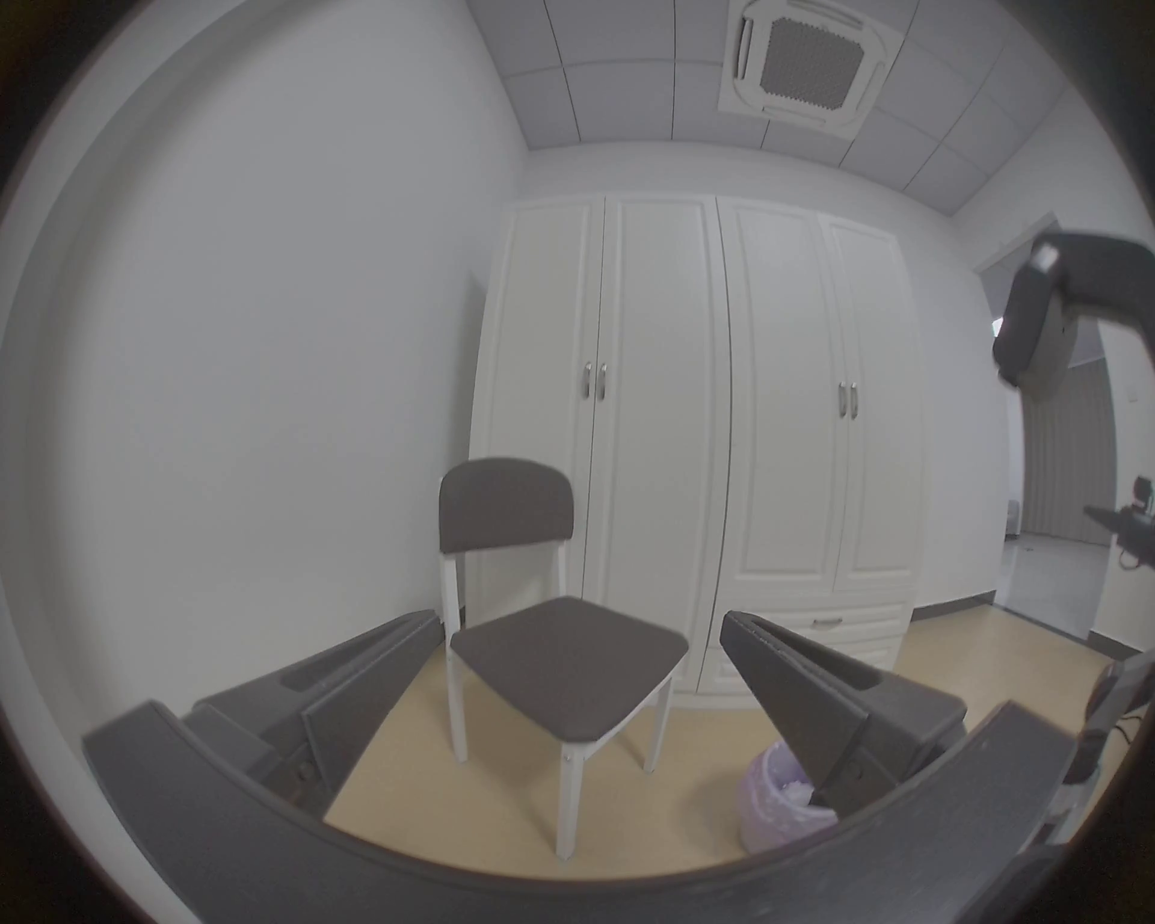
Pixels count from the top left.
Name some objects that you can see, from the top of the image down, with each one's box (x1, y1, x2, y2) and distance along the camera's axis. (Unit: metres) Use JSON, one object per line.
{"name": "white wardrobe", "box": [465, 194, 925, 706], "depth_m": 0.842}
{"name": "brown chair", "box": [439, 458, 688, 860], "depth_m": 0.485}

